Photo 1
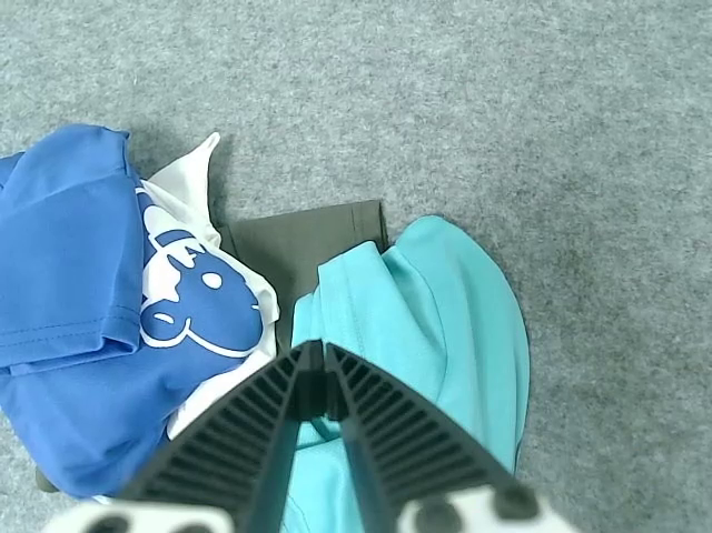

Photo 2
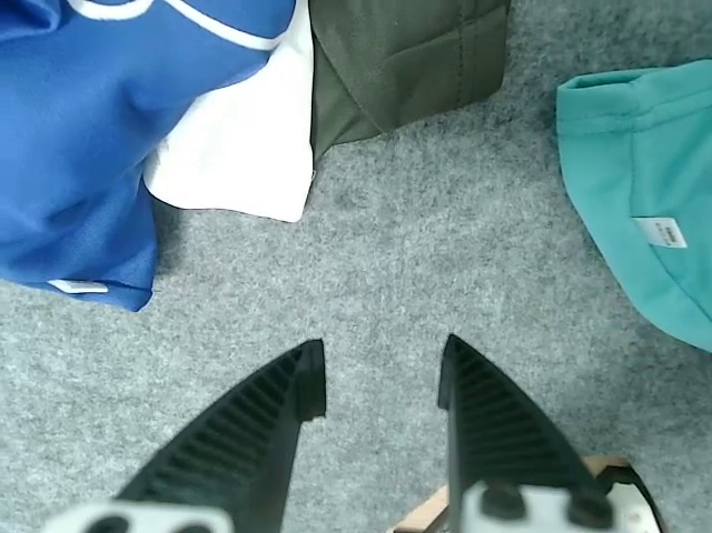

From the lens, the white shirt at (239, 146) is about 17.0 cm away.
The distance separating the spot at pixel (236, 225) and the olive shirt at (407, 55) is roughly 8.6 cm.
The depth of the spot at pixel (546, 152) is 18.7 cm.
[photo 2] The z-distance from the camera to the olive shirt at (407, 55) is 16.8 cm.
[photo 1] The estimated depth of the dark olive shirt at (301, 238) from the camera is 30.1 cm.
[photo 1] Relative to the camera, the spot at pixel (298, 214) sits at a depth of 30.4 cm.
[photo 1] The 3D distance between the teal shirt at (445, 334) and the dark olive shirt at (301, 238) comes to 10.1 cm.
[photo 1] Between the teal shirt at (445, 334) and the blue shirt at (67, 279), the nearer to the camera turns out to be the blue shirt.
